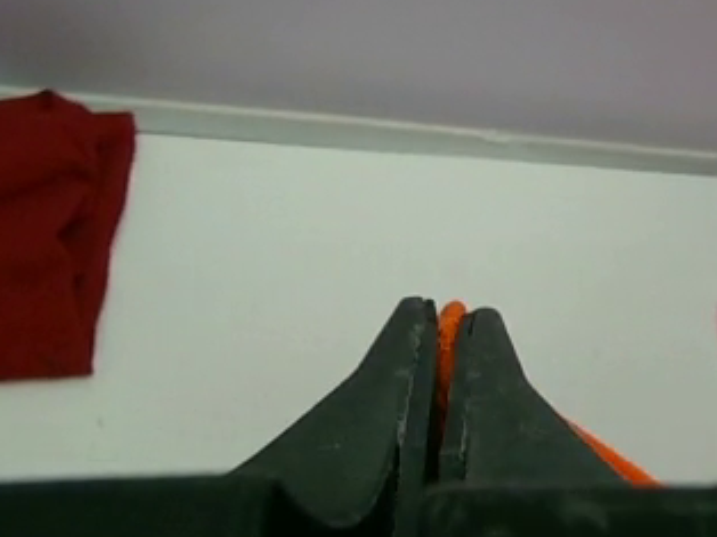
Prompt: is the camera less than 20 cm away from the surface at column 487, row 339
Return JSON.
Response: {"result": true}

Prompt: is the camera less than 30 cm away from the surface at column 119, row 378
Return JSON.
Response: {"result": false}

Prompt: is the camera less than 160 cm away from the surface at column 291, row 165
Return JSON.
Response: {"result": true}

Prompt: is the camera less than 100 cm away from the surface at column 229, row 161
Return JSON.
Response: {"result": true}

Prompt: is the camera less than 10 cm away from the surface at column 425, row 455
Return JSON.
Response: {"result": true}

